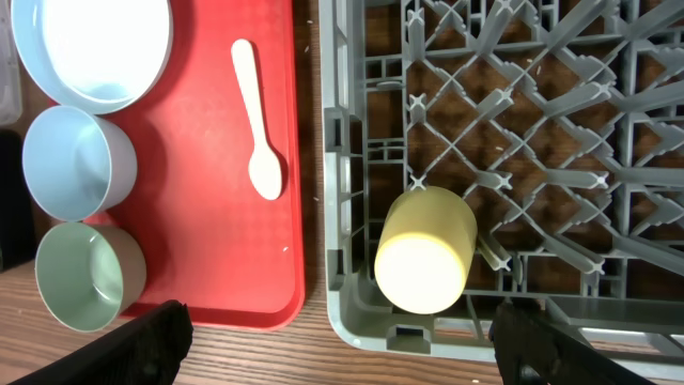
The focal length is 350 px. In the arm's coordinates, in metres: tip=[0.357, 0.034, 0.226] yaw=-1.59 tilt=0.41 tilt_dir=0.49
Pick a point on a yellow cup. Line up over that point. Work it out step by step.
Yellow cup: pixel (425, 249)
Going straight down, the gripper lands at: (383, 228)
Offset right in the image ≈ 0.027 m
Offset up in the image ≈ -0.008 m
Image right, in the arm's axes = (cos(yaw), sin(yaw)) = (cos(-1.59), sin(-1.59)) = (-0.019, -1.000)
Image up, in the arm's axes = (-sin(yaw), cos(yaw)) = (1.000, -0.019)
Move = offset right × image right + offset up × image up = 0.027 × (-0.019, -1.000) + (-0.008) × (1.000, -0.019) = (-0.009, -0.027) m
Goal = tip + move = (0.357, 0.034) + (-0.009, -0.027) = (0.348, 0.007) m
Length of the move = √((-0.009)² + (-0.027)²) = 0.028 m
Lined up before moving (within 0.02 m)? 0.028 ≥ 0.02, so no
